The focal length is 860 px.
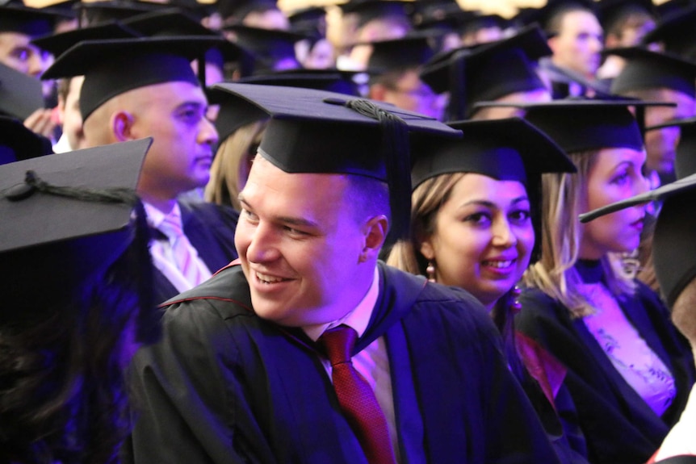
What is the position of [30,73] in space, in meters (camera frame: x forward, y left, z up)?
(4.97, 1.85, 0.92)

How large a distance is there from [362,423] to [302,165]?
0.58 m

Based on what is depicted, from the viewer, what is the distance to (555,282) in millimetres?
2891

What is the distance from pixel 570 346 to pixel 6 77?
227cm

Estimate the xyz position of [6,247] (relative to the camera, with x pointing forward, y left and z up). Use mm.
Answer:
(1273, 509, -23)

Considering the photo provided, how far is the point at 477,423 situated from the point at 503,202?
0.72 m

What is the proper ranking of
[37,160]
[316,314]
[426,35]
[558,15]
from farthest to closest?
[558,15] > [426,35] > [316,314] > [37,160]

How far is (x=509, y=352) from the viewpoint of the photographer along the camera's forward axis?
262 cm

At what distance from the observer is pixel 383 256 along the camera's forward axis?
2385 mm

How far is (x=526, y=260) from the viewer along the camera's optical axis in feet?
8.48

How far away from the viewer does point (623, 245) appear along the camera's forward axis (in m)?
2.98

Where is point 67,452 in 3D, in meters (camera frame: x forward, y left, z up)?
(1.32, 0.43, -0.34)

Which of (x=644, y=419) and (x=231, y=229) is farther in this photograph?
(x=231, y=229)

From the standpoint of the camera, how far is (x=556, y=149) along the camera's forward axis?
102 inches

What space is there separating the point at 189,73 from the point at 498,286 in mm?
1512

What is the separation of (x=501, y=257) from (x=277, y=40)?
396 centimetres

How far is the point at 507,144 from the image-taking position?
2582 mm

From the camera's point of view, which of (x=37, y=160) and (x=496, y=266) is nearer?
(x=37, y=160)

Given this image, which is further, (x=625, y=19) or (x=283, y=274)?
(x=625, y=19)

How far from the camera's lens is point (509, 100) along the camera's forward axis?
4457 mm

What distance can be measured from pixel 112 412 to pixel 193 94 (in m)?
2.02

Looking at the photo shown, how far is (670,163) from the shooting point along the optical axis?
15.4ft

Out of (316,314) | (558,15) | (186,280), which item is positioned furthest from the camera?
(558,15)
